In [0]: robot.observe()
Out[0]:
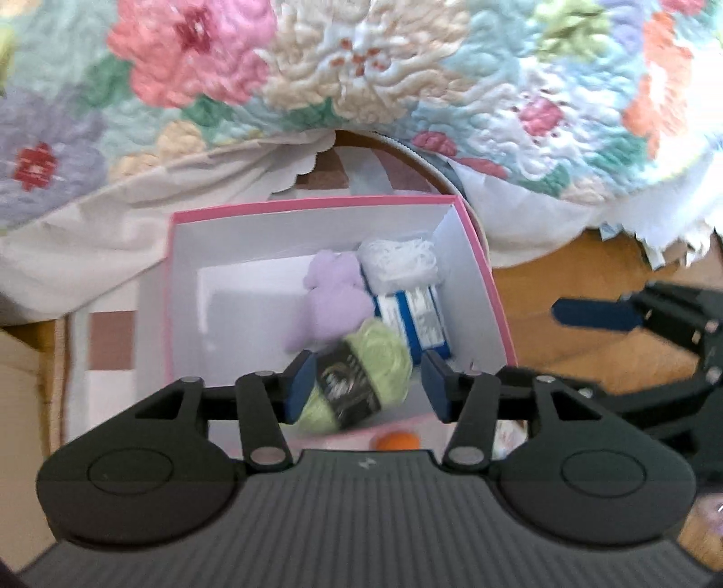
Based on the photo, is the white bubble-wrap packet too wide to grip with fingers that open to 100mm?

Nope.

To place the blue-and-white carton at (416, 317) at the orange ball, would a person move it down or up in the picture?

down

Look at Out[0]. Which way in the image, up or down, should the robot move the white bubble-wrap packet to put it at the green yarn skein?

down

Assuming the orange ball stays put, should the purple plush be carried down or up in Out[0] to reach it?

down

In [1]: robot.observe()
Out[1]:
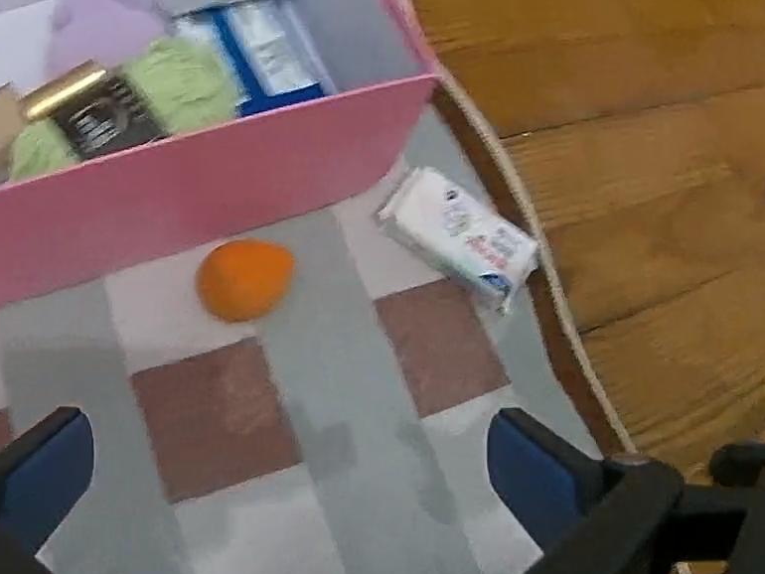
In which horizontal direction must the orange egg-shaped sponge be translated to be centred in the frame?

right

